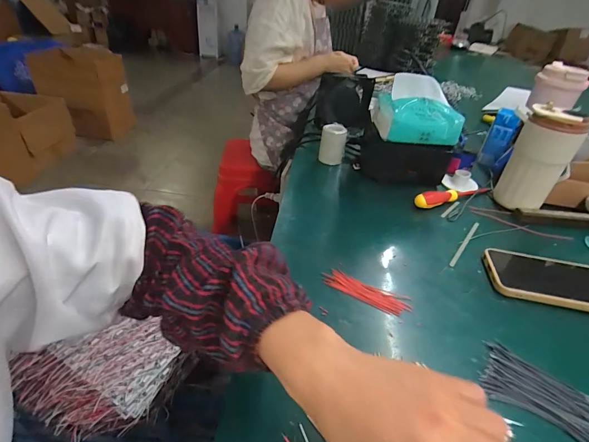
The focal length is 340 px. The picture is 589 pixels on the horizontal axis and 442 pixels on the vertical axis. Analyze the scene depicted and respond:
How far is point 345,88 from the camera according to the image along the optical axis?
0.730 m

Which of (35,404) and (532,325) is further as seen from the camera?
(35,404)

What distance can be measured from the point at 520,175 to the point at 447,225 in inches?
5.55

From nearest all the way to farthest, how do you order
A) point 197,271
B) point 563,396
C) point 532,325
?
point 197,271
point 563,396
point 532,325

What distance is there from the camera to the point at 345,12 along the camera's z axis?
54.84 inches

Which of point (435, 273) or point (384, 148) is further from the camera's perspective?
point (384, 148)

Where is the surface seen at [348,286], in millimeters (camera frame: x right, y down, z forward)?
(62, 76, 389)

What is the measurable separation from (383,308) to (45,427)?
0.558 meters

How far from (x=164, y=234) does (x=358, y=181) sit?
389 millimetres

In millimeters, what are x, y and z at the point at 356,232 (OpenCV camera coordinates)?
(91, 17, 491)

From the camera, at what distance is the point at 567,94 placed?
0.644 m

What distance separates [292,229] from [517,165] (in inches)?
14.14

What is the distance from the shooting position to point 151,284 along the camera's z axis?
0.268 metres

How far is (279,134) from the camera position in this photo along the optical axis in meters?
1.107

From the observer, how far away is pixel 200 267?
0.274 m

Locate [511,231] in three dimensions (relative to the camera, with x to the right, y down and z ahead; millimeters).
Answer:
(331, 17, 510)

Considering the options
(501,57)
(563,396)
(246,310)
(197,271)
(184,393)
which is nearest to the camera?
(246,310)

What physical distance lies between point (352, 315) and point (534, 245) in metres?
0.329

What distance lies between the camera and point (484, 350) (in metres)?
0.339

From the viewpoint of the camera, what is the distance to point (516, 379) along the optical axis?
0.312 meters

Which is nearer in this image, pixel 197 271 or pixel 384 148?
pixel 197 271

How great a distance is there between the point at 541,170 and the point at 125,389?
0.739 m

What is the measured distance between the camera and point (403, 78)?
1.648 feet
